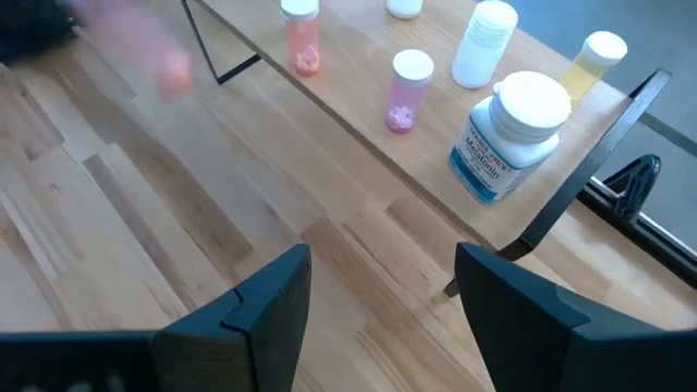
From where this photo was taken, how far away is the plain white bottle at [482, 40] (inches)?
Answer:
About 10.2 in
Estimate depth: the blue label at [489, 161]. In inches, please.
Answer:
About 8.6 in
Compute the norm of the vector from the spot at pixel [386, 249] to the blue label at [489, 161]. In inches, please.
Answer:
About 7.8 in
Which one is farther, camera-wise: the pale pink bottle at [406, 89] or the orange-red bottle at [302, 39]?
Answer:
The orange-red bottle
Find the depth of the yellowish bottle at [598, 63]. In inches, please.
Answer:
About 9.5 in
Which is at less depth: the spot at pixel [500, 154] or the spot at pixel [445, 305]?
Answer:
The spot at pixel [500, 154]
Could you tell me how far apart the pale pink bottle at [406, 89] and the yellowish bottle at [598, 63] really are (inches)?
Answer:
About 5.4 in
